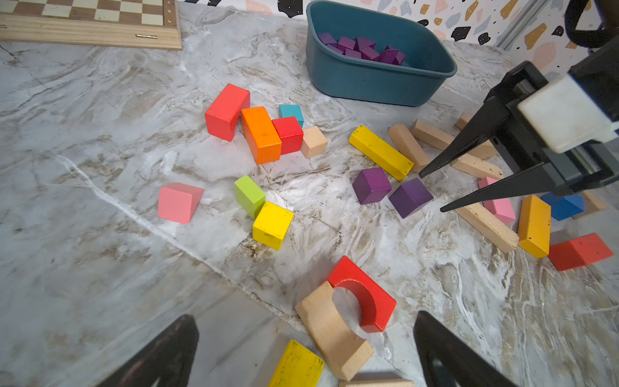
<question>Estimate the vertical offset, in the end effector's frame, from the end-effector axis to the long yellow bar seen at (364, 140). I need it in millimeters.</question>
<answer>A correction of 23 millimetres up.</answer>
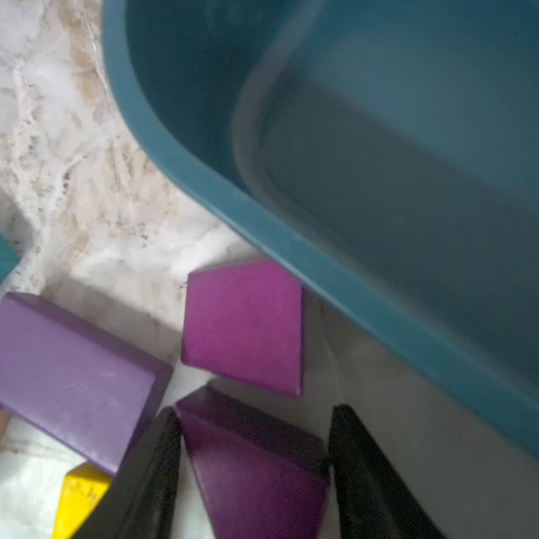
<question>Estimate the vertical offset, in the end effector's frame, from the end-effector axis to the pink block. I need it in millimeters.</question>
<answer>A correction of 27 millimetres up.</answer>
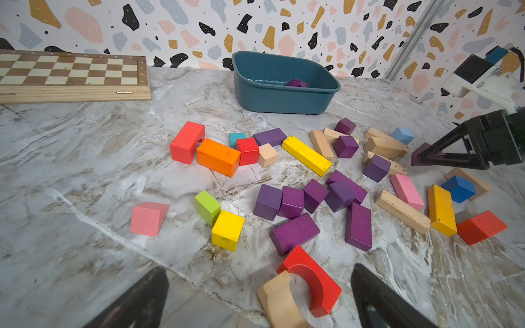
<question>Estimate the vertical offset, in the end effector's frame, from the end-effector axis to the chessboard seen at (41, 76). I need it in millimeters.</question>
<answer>A correction of 80 millimetres up.</answer>
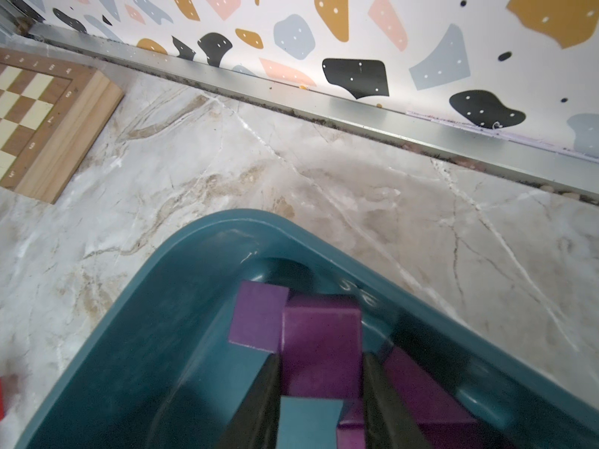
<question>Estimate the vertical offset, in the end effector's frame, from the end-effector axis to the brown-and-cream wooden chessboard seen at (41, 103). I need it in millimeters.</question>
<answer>A correction of 76 millimetres up.</answer>
